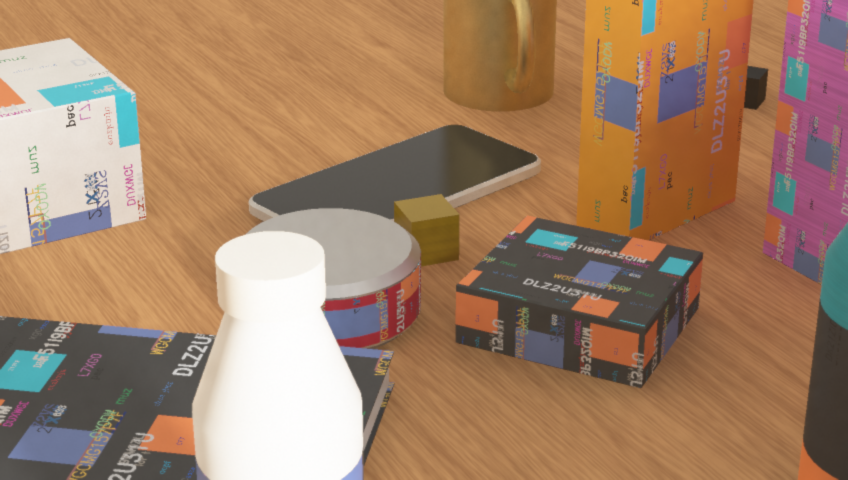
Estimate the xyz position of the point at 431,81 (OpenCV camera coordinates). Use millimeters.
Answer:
(5, -98, 1003)

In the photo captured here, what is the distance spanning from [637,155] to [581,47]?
0.969 feet

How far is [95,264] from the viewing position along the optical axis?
78.4cm

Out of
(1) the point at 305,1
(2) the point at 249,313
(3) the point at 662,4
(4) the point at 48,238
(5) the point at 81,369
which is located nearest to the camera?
(2) the point at 249,313

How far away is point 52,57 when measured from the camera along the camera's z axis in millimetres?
840

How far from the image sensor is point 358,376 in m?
0.660

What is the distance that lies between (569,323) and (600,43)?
0.507 ft

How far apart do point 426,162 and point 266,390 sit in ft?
1.434

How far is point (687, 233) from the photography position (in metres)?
0.813

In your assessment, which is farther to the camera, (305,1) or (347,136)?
(305,1)

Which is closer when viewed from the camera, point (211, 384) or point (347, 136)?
point (211, 384)

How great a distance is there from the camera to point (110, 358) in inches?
26.49

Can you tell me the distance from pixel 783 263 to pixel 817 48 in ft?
0.365

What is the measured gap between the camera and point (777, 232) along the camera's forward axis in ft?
2.558

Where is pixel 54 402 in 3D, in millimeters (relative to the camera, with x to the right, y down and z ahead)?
(-146, 64, 643)

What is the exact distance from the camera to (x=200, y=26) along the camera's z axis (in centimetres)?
109.7

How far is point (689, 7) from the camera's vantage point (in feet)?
2.506
